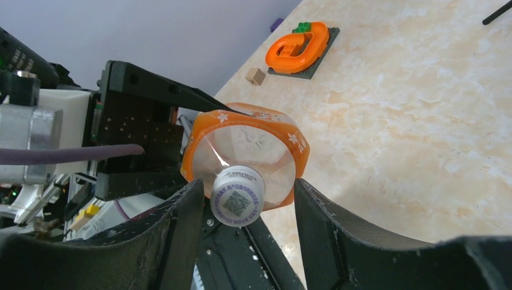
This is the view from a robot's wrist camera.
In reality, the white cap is 2.8 centimeters wide.
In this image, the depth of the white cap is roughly 13.7 centimeters.
